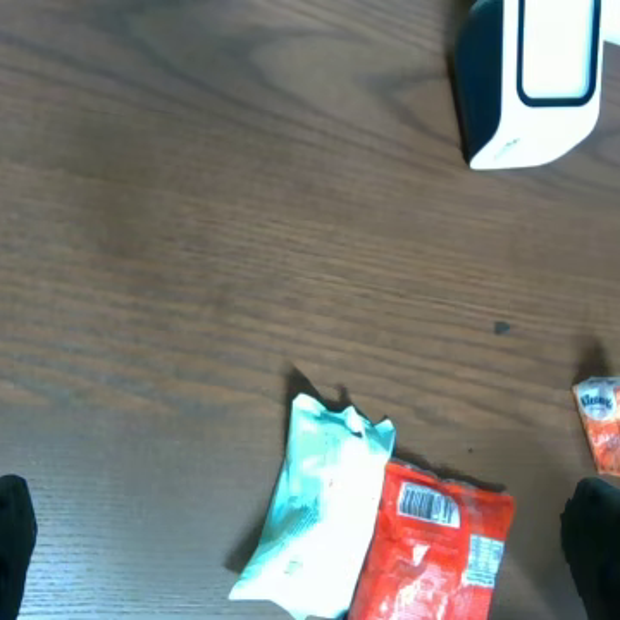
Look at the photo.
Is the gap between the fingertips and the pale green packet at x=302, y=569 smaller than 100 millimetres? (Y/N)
N

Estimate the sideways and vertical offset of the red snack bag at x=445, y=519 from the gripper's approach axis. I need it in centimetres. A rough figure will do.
right by 10 centimetres, down by 21 centimetres

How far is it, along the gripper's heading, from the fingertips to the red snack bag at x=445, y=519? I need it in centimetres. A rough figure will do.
20 centimetres

